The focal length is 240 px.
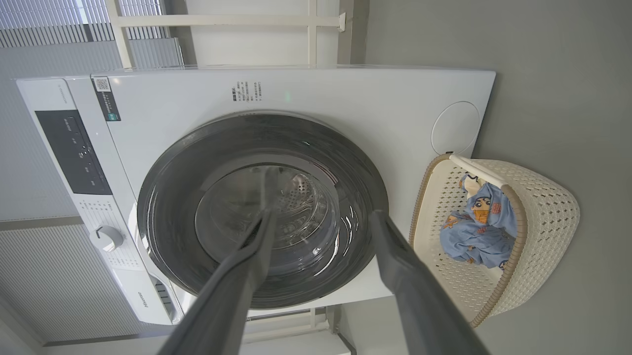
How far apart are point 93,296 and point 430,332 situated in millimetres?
2797

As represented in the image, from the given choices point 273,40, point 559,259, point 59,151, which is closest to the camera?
point 559,259

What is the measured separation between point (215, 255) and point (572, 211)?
0.612 meters

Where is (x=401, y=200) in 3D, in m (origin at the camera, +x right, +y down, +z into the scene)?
(0.185, 0.049, 0.526)

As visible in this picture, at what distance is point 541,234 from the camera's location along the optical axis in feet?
1.015

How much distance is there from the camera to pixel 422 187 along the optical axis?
1.636ft

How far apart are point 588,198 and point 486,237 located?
151 mm

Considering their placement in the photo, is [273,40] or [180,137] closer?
[180,137]

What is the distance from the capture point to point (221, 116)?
1.280 feet

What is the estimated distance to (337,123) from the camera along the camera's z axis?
425mm

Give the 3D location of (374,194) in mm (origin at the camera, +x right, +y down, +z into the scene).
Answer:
(110, 32, 459)

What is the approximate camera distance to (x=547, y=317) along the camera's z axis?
1.268 feet

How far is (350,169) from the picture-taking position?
1.408ft

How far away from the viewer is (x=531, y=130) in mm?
396

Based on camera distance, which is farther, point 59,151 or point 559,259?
point 59,151

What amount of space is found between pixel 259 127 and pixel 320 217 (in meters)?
0.274

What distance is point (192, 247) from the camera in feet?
1.571

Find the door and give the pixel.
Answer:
[262, 207]
